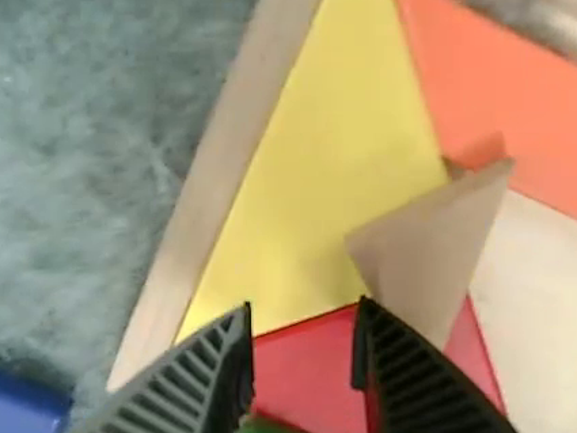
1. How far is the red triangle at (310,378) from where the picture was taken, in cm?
12.0 cm.
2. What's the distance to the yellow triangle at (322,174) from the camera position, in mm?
109 mm.
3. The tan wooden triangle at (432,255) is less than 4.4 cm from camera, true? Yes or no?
No.
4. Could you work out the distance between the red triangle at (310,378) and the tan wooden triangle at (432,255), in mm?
35 mm.
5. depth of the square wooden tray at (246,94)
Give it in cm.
10.7 cm.
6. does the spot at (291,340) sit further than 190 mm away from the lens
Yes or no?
No.
